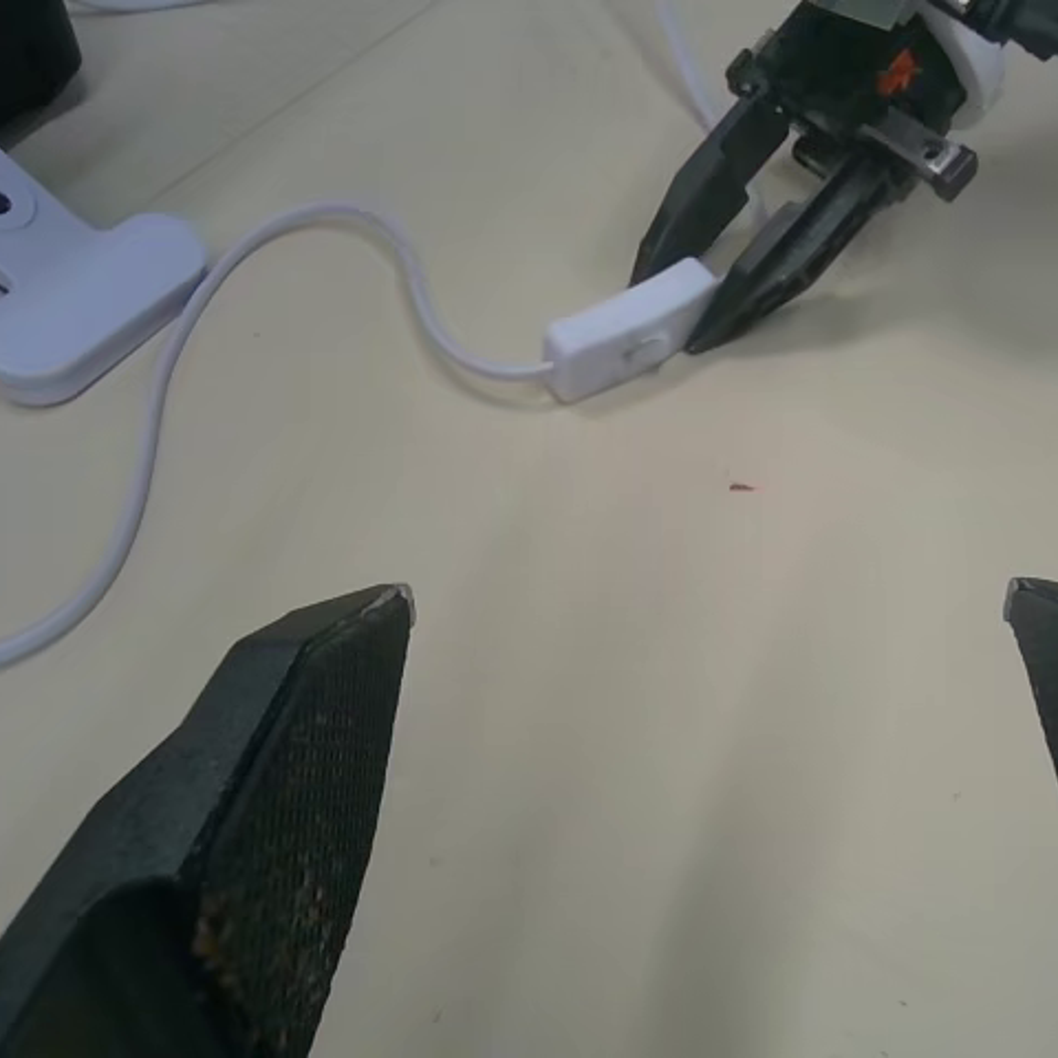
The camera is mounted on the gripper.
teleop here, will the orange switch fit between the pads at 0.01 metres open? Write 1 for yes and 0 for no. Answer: I don't see any orange switch in this image.
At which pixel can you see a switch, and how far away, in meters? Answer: (631,360), 0.262 metres
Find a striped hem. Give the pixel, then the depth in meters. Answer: I can't see the striped hem here.
